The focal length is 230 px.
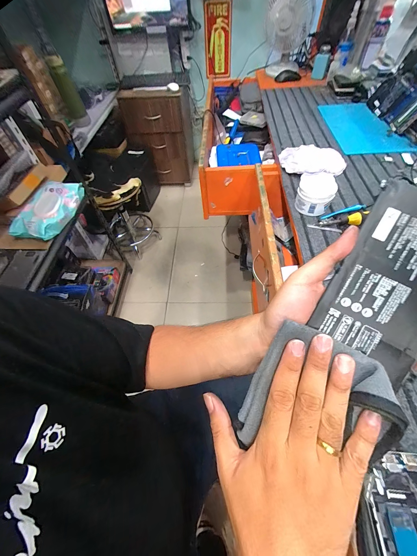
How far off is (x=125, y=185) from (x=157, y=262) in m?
0.494

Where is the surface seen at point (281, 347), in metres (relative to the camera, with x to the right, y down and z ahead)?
(0.064, 0.061, 0.197)

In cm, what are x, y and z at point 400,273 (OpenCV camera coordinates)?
(16.3, -0.4, 19.1)

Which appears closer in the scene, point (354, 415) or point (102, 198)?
point (354, 415)

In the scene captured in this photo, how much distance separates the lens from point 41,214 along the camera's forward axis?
2.517ft

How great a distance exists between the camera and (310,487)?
165mm

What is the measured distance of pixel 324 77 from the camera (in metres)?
1.016

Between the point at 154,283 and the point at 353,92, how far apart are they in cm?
126.6

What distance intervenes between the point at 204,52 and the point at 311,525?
7.168 ft

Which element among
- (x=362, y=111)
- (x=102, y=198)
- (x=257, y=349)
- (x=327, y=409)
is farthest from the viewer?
(x=102, y=198)

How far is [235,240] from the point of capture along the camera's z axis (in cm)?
154.0

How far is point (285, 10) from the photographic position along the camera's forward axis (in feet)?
3.078

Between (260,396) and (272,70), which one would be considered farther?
(272,70)

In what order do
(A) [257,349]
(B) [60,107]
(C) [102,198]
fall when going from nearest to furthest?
(A) [257,349]
(C) [102,198]
(B) [60,107]

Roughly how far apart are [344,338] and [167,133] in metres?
1.878

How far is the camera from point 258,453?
0.182 meters

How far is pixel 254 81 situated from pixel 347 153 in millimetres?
836

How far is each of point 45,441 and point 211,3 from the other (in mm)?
2045

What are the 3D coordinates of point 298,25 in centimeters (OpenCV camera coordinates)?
(38.7, -108.0, 96.4)

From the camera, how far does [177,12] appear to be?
50.93 inches

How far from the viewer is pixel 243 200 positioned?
78.9 centimetres

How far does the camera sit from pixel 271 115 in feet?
2.858
